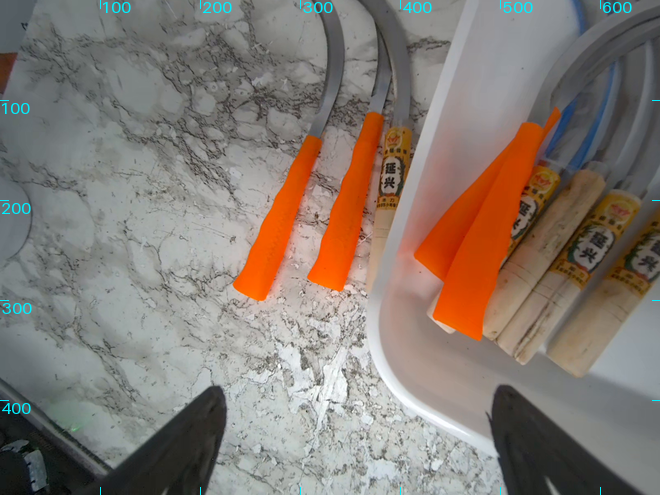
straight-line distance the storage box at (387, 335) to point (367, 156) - 13.8 cm
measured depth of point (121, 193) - 31.9 cm
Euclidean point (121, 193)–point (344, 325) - 27.6 cm
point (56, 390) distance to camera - 33.1 cm
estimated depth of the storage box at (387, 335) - 16.6 cm
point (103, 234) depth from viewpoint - 32.3 cm
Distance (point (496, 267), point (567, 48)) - 17.1 cm
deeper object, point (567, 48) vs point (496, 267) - Point (567, 48)
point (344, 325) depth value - 24.2 cm
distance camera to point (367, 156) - 23.3 cm
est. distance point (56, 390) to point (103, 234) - 16.8 cm
